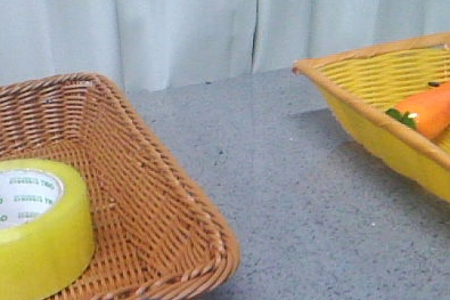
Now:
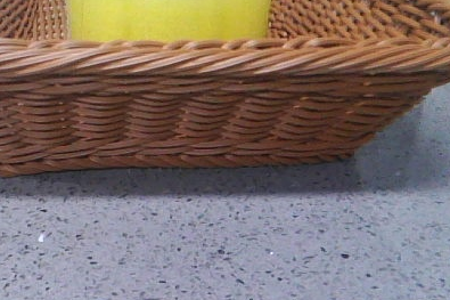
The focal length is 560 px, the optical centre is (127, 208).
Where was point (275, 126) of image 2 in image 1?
out of view
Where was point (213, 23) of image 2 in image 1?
[43, 248]
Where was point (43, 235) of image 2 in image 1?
out of view
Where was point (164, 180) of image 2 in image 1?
out of view
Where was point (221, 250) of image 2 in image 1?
out of view
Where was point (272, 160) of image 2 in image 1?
out of view
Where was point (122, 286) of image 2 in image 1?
out of view
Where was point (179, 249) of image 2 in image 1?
out of view
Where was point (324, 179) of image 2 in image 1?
out of view
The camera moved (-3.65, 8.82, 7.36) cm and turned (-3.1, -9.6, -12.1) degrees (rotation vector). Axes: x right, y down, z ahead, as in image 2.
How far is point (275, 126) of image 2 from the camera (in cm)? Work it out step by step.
Same point in image 1: out of view, so can't triangulate
Depth by eye ~ 23.1 cm
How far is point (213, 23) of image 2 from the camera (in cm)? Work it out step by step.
Same point in image 1: (43, 248)
Lens distortion: small
With the camera's turn undone = (43, 248) rotated by (3.1, 9.6, 12.1) degrees = (134, 209)
Shift in y = 209 - 23 = 186 px
Pixels from centre = 209 - 208 = 1 px
Depth = (focal length * move down - pixels from centre * move ahead) / shift = (560 * 8.82 - 1 * 7.36) / 186 = (4939.2 - 7.36) / 186 = 4931.84 / 186 = 26.5 cm
